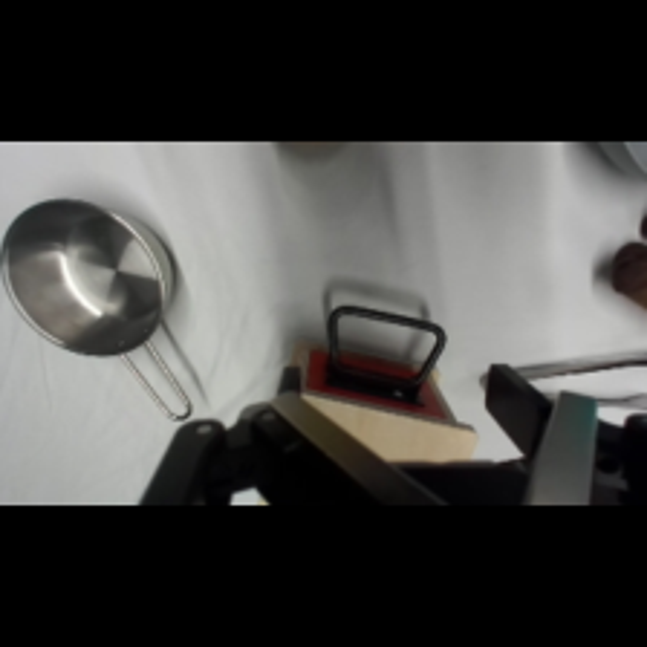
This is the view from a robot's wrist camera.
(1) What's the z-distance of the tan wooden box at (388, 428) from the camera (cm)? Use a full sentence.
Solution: The distance between the lens and the tan wooden box at (388, 428) is 26.8 centimetres.
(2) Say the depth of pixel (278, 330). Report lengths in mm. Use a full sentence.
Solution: From the lens, pixel (278, 330) is about 358 millimetres away.
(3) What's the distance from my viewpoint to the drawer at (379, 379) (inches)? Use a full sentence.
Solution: The distance from the camera to the drawer at (379, 379) is 12.3 inches.
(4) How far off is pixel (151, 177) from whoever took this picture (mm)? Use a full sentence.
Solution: The camera sees pixel (151, 177) at a depth of 308 millimetres.
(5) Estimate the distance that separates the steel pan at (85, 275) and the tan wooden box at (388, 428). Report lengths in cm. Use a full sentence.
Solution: Taking depth into account, the steel pan at (85, 275) and the tan wooden box at (388, 428) are 31.5 centimetres apart.
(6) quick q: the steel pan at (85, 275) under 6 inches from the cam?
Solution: nope
